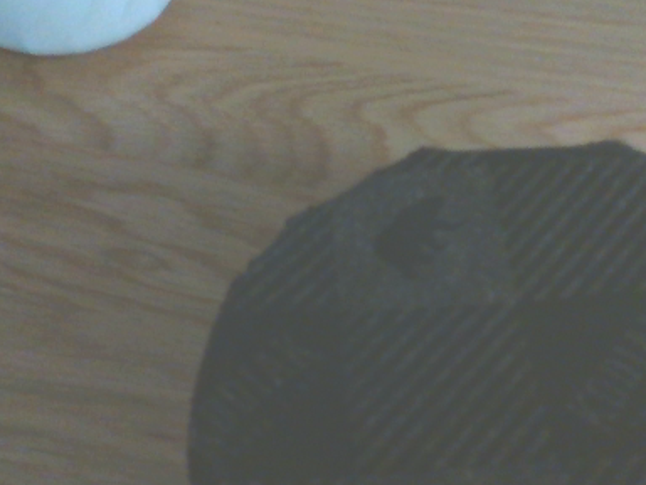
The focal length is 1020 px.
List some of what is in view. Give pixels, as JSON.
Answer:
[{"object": "dark lid", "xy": [535, 430]}]

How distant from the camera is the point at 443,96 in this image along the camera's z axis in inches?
11.00

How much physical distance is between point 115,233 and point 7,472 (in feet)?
0.21

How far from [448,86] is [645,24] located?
0.207 feet

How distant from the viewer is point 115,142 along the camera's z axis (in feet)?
0.90

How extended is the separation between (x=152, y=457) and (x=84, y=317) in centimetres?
4.1

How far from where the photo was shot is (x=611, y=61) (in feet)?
0.94

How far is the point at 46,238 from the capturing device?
0.831 ft

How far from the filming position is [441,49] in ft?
0.95

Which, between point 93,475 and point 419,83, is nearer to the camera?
point 93,475

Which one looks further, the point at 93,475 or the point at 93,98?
the point at 93,98

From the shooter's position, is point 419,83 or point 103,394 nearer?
point 103,394

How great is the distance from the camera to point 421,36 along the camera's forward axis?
0.968ft

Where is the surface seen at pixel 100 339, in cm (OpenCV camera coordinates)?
(-5.1, 2.2, 23.4)

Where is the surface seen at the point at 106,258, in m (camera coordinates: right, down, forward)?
(-0.052, 0.004, 0.249)

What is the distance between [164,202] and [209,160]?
1.8 centimetres

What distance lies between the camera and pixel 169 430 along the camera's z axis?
219mm

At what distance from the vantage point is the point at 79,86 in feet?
0.94
